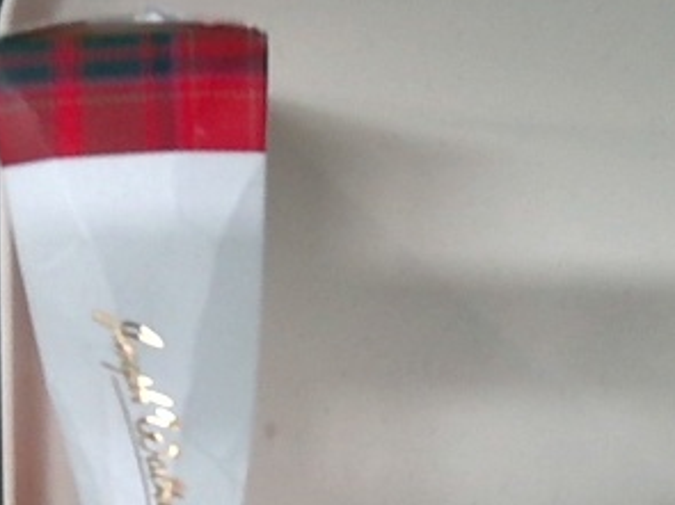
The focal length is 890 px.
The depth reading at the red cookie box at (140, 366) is 12.0 cm.
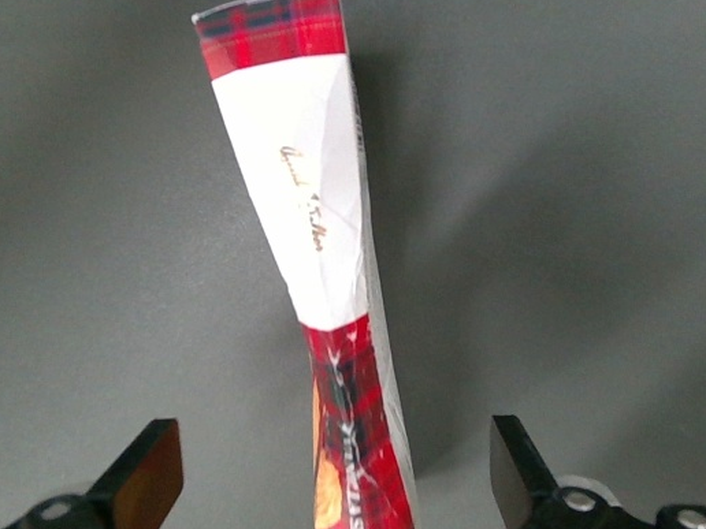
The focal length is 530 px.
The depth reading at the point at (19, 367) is 27.5 cm.
